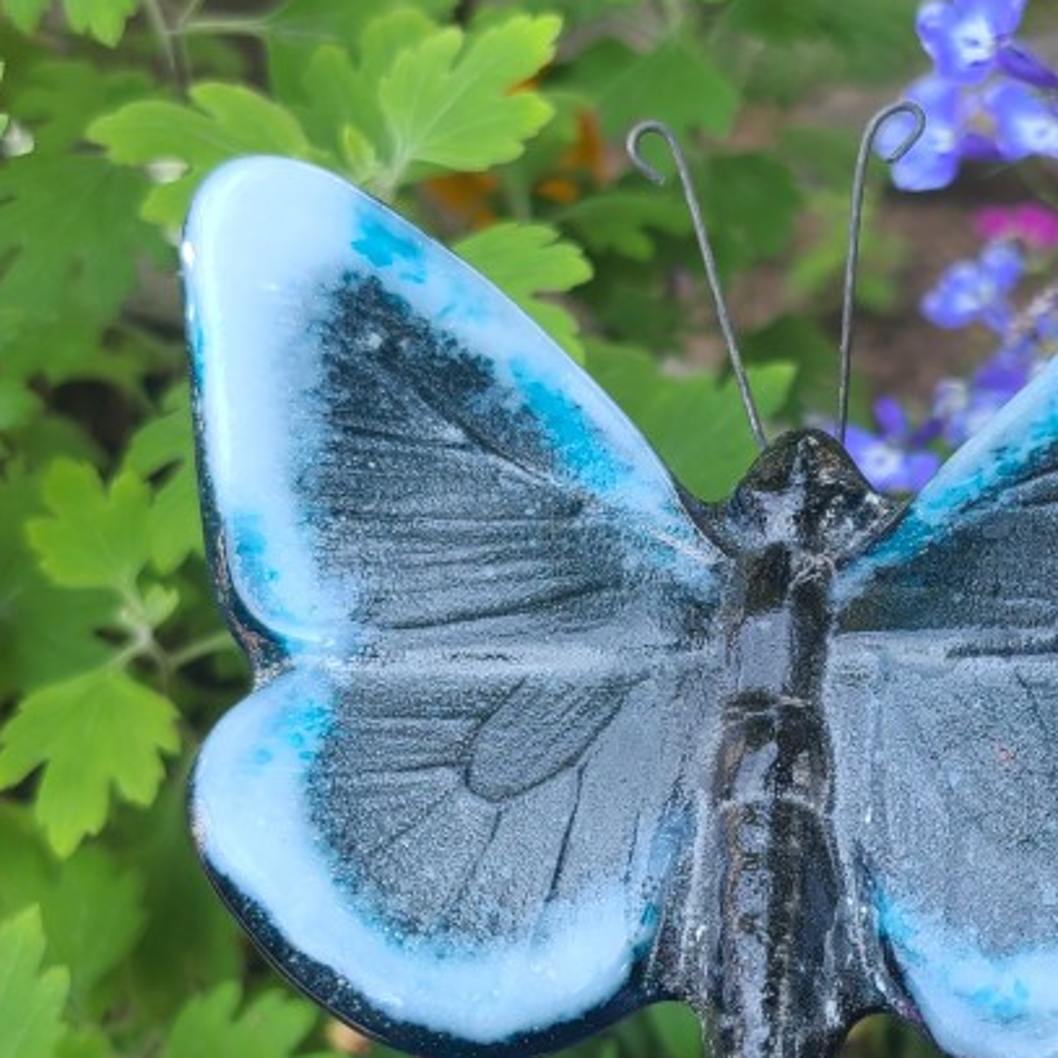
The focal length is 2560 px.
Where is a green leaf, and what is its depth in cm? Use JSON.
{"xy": [432, 94], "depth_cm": 41.2}
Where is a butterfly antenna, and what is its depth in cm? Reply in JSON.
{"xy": [856, 230], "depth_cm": 33.7}
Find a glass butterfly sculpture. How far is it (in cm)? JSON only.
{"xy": [809, 645], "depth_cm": 34.4}
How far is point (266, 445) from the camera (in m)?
0.346
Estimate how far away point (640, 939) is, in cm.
34.1
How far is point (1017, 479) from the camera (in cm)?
34.3
